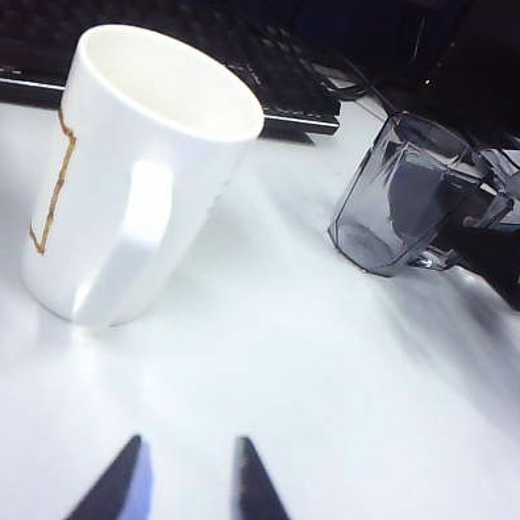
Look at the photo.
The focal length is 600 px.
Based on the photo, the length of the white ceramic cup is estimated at 0.133 m.
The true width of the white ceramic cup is 0.071 m.
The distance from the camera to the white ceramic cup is 0.220 m.
